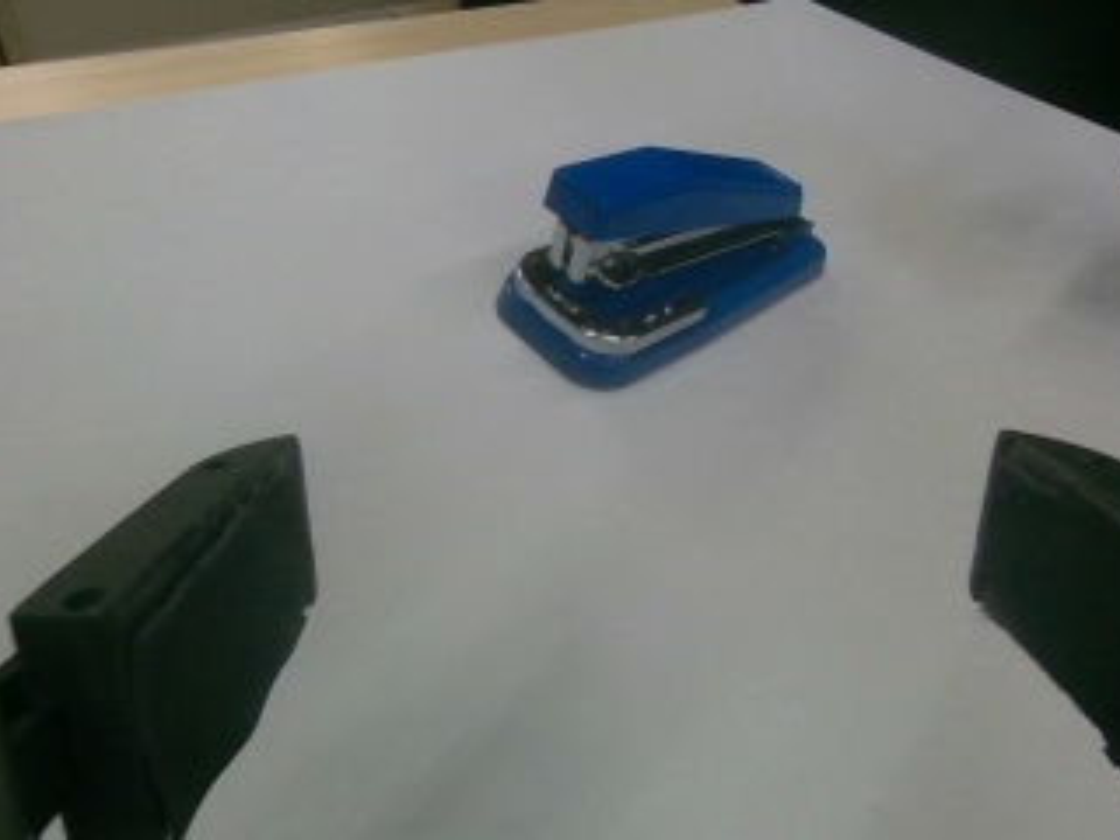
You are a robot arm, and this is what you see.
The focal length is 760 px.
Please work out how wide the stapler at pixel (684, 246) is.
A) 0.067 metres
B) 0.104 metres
A
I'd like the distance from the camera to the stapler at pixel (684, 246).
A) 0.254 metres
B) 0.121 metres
A
